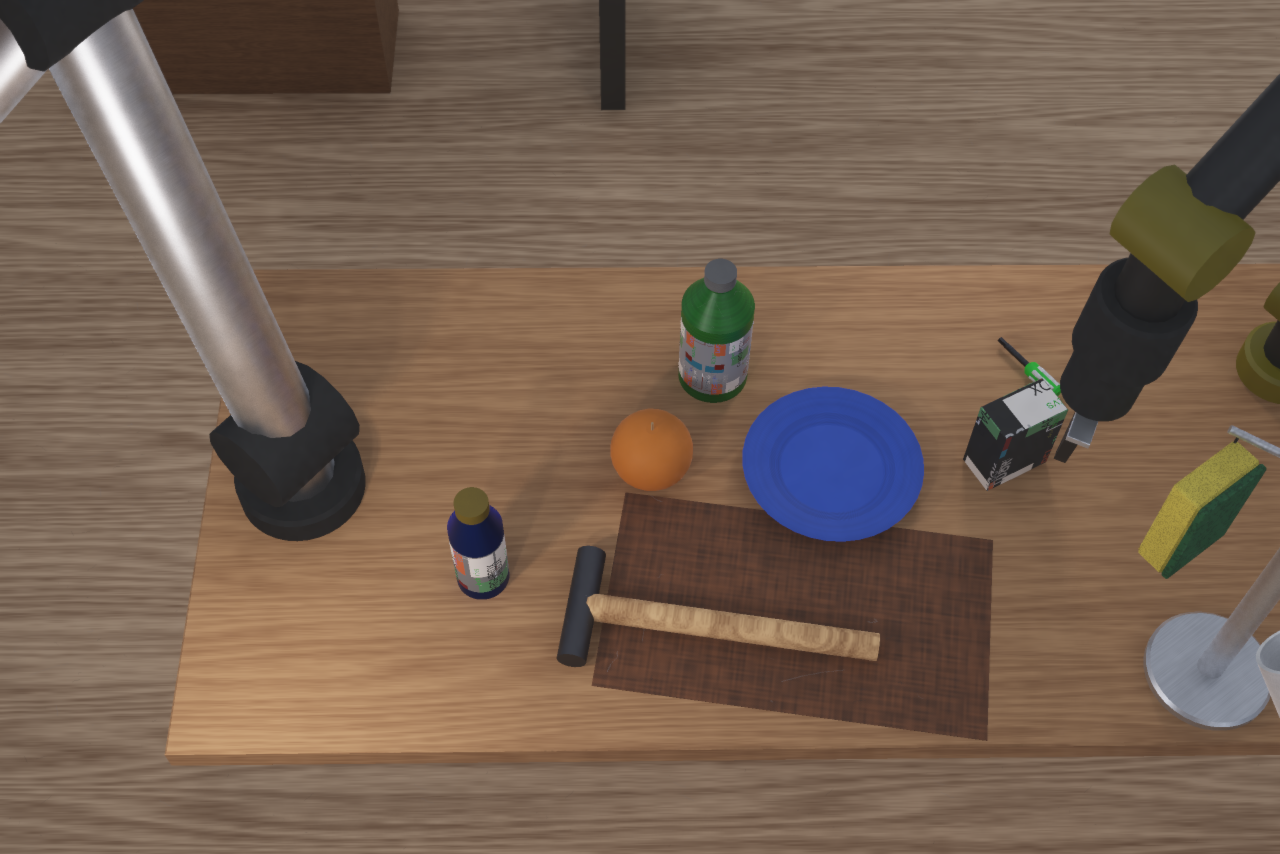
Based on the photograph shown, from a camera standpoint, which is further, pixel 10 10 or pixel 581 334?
pixel 581 334

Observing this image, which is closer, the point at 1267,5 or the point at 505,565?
the point at 505,565

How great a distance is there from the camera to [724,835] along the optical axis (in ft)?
7.24

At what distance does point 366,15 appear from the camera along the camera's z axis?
2.81 meters

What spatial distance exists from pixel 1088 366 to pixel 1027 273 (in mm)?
523

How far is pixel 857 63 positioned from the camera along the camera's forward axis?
3.02 m

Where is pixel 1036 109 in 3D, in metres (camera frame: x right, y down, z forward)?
(0.741, -0.593, 2.962)

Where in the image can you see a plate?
(833, 464)

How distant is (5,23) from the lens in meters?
1.05

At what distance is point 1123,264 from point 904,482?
0.42 m

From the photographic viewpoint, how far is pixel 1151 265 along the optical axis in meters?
1.06

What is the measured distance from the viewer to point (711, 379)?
1543 mm

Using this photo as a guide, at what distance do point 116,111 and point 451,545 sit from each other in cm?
47.6

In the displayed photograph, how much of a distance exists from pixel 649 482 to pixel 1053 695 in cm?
41.1

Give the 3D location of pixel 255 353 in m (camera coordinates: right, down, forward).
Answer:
(-0.319, -0.061, 1.316)

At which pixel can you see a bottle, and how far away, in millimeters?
(478, 545), 1375 millimeters

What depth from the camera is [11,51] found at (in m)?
1.06

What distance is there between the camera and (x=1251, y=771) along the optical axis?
7.425ft

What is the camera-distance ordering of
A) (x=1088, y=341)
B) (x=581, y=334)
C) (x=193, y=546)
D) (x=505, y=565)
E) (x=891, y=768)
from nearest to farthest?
(x=1088, y=341)
(x=505, y=565)
(x=581, y=334)
(x=891, y=768)
(x=193, y=546)
